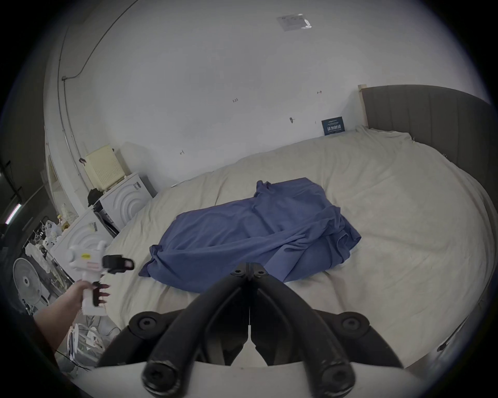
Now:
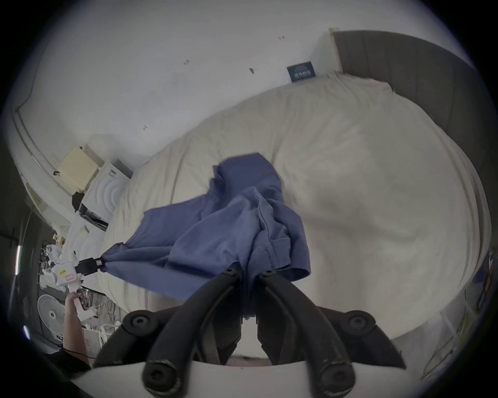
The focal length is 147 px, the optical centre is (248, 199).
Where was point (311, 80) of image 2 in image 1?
[342, 133]
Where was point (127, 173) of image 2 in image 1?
[151, 191]
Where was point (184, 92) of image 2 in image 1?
[228, 128]
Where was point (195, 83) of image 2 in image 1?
[239, 122]
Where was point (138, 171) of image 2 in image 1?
[164, 192]
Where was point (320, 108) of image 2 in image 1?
[356, 156]
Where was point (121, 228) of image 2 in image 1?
[136, 237]
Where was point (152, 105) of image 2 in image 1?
[194, 132]
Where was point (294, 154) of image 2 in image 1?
[341, 190]
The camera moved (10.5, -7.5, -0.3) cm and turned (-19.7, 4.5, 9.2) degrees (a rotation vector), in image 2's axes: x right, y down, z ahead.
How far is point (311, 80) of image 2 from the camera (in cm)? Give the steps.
In image 1: (342, 133)
Lens distortion: too large to triangulate
Depth by eye ≈ 65.4 cm
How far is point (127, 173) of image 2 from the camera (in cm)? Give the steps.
In image 1: (151, 191)
Lens distortion: too large to triangulate
Depth by eye ≈ 132.0 cm
